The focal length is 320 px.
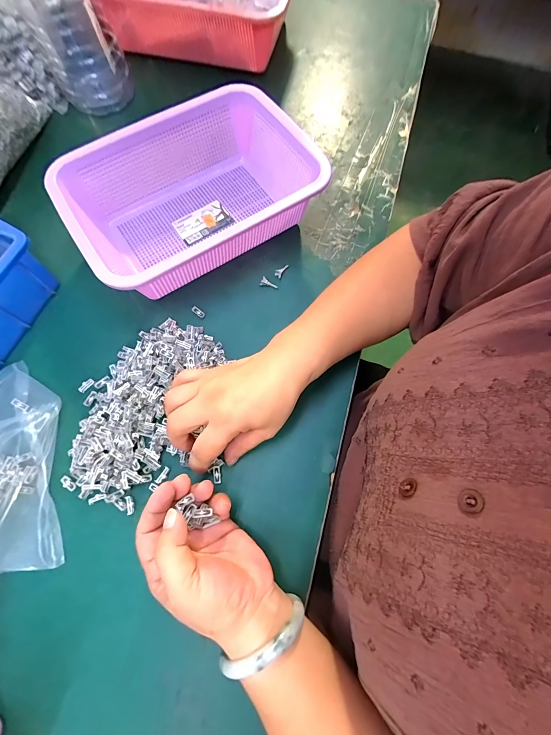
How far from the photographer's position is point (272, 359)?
0.271m

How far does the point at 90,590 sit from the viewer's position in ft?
0.896

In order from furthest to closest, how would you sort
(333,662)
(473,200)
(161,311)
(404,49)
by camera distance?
(404,49) > (161,311) > (473,200) > (333,662)

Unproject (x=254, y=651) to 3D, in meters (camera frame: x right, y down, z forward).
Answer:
(-0.014, 0.187, 0.201)

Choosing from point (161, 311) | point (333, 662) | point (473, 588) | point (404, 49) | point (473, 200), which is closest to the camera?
point (473, 588)

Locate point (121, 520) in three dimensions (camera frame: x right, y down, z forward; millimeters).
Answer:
(-142, 142, 290)

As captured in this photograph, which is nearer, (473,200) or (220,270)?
(473,200)

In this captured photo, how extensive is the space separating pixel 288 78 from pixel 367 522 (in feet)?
2.057

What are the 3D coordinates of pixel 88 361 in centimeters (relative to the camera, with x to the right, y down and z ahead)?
(-20.0, -0.5, 34.5)

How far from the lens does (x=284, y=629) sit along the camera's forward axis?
0.210 meters

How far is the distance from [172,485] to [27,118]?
0.519 meters

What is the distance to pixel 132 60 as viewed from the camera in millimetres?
505

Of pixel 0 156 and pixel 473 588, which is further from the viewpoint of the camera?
pixel 0 156

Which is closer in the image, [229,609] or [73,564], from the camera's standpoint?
[229,609]

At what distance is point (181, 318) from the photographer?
0.363 m

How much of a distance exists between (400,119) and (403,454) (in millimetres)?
510

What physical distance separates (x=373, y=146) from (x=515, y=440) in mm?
451

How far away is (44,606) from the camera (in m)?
0.269

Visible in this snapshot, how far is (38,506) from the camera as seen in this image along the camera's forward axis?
29.4 centimetres

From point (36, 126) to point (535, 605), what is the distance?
2.270 feet

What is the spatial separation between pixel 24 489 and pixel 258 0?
730 millimetres

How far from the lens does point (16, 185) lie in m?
0.435

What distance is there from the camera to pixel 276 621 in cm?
21.5
